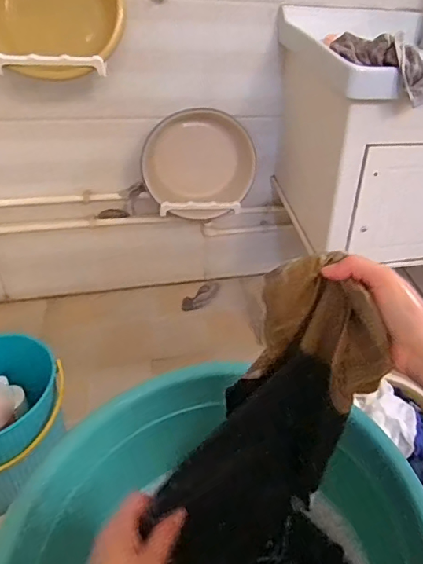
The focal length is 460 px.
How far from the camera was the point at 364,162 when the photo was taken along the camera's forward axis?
862mm

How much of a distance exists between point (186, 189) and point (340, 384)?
38.96 inches

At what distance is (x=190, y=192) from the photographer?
4.245 feet

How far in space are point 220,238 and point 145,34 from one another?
65.8 centimetres

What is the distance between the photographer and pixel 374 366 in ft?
1.18

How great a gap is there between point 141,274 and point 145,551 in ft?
3.99

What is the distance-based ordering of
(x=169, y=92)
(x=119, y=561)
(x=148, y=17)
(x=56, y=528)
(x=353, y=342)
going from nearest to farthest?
1. (x=353, y=342)
2. (x=119, y=561)
3. (x=56, y=528)
4. (x=148, y=17)
5. (x=169, y=92)

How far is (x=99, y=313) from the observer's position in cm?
161.7

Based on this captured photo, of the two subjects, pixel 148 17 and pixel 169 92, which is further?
pixel 169 92

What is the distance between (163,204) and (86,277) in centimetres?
53.2

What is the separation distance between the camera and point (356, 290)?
1.162 feet

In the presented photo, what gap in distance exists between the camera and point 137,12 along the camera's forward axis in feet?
3.44

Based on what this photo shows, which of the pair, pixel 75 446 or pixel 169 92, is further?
pixel 169 92

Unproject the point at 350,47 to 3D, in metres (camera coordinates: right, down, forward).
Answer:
(0.261, -0.446, 0.777)

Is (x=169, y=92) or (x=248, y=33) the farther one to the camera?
(x=169, y=92)

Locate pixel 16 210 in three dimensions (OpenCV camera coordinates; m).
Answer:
(-0.529, -0.211, 1.332)

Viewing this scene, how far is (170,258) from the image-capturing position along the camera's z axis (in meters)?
1.57

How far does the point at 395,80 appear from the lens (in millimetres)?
713

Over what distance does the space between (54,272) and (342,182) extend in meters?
1.00

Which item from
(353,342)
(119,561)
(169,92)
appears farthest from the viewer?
(169,92)

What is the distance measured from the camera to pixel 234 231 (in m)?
1.48

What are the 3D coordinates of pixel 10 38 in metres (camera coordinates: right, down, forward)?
(-0.425, -0.526, 0.968)

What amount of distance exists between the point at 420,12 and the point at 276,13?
0.39 m
